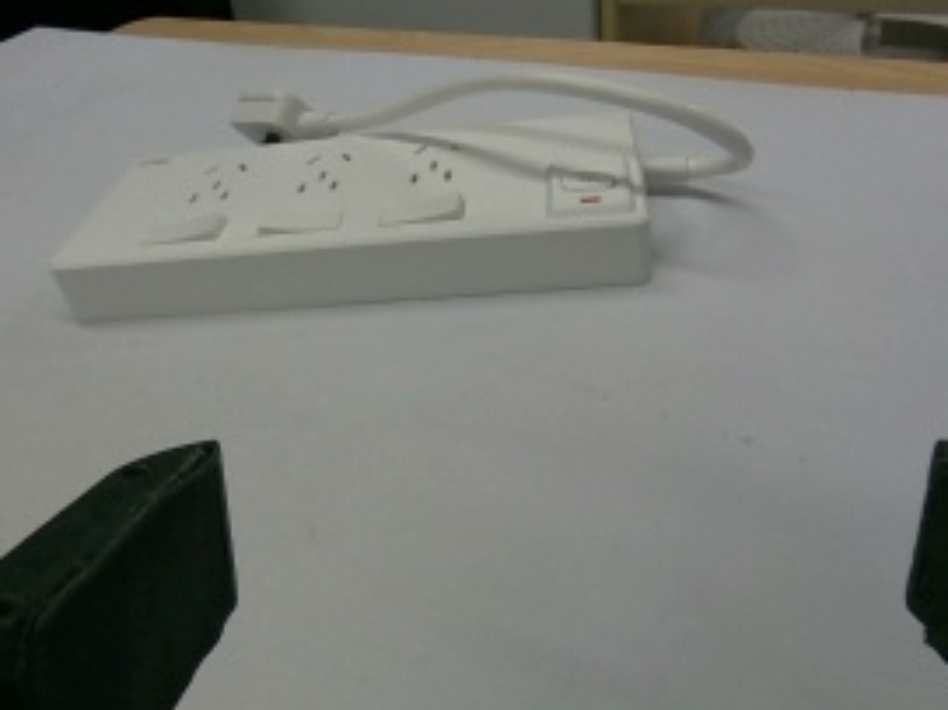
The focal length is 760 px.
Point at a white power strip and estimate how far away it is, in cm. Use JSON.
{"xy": [418, 215], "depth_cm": 26.1}
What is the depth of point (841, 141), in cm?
31.8
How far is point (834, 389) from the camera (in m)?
0.21
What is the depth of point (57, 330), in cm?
28.3
